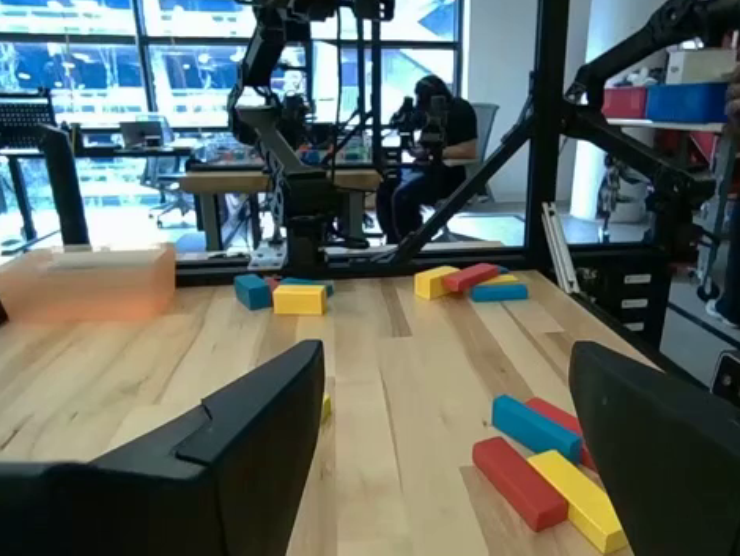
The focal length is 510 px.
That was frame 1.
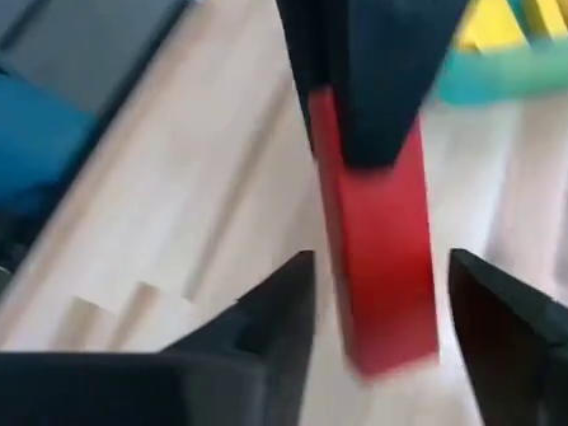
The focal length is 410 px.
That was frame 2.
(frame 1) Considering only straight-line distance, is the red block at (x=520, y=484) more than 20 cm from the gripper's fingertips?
Yes.
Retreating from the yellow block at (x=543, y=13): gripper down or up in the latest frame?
Down.
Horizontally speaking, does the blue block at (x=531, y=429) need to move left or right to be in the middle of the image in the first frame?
Left.
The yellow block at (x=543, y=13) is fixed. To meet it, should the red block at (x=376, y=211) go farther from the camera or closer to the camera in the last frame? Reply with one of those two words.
Farther.
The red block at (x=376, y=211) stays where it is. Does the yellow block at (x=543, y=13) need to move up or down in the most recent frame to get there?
Down.
